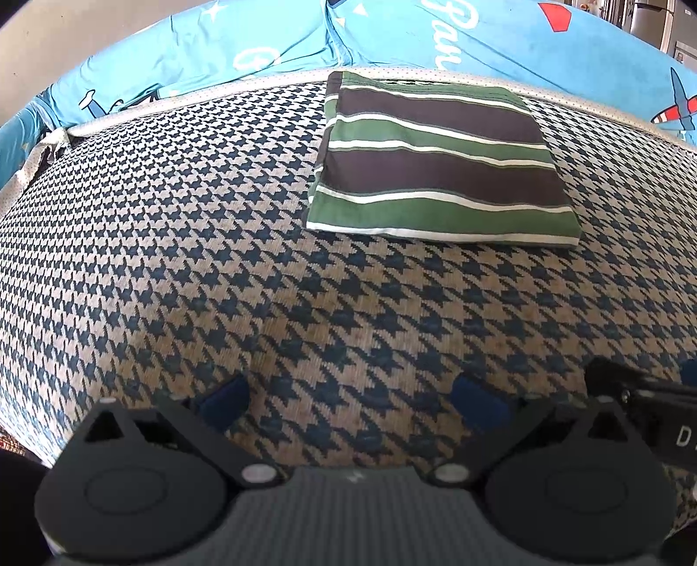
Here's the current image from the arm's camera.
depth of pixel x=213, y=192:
27.5 centimeters
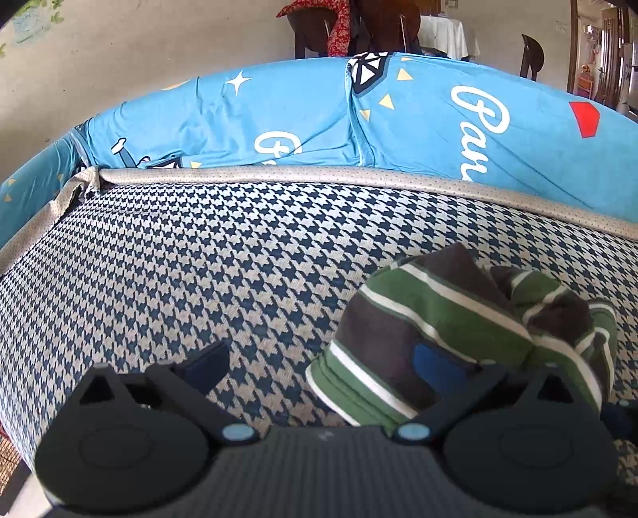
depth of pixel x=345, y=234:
31.2 centimeters
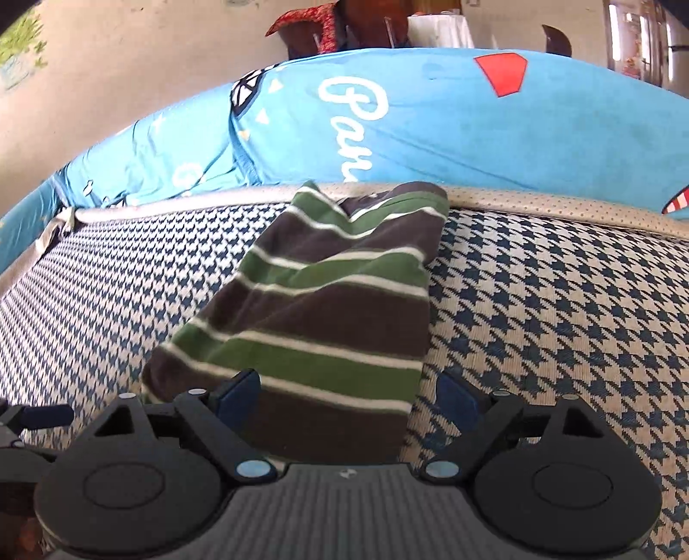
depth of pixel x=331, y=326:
19.9 centimeters
